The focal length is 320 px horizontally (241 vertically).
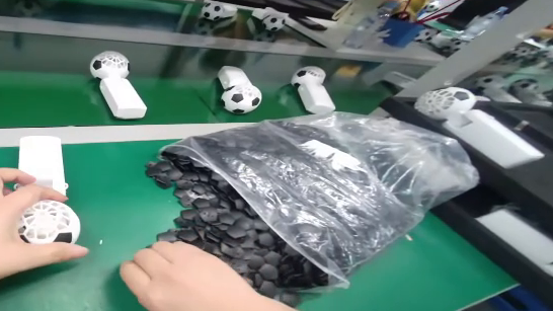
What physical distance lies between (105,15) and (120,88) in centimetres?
86.6

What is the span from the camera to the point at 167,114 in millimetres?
1362

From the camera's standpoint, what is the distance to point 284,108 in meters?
0.794

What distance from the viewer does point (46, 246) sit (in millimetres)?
181

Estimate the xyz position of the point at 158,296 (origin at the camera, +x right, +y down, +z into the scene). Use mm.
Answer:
(-71, 126, 197)

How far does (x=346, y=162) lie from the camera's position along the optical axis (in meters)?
0.483

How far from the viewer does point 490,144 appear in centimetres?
60.7

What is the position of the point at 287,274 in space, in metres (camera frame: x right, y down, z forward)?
(0.011, 0.155, 0.341)

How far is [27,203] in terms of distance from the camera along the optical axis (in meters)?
0.186

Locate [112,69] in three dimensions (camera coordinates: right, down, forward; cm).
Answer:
(-23.8, -18.6, 45.6)

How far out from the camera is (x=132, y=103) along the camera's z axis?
425 millimetres

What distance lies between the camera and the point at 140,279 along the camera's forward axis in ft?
0.686

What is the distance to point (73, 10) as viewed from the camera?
37.41 inches
